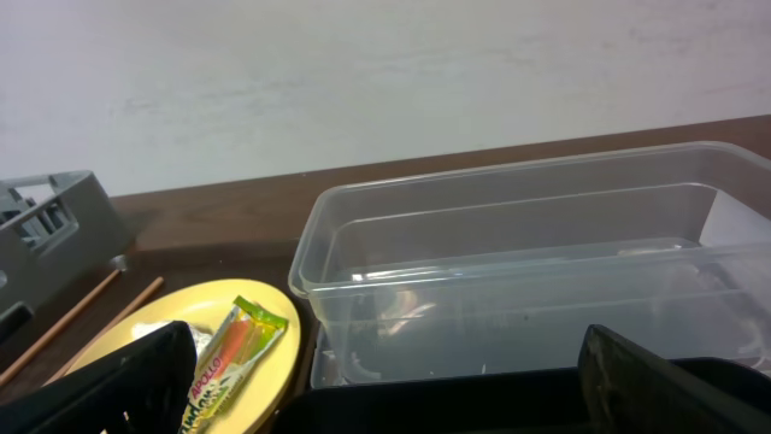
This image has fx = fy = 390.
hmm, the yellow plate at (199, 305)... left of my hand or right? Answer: Left!
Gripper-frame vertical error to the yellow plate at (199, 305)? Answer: Go 15.8cm down.
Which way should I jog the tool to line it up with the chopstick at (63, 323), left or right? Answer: Left!
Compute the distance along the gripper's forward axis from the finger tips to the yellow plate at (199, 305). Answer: Approximately 22.5cm.
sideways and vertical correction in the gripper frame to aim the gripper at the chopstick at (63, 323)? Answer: Go 31.7cm left and 18.5cm down.
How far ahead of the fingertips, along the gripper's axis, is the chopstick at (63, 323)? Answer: 22.9cm more.
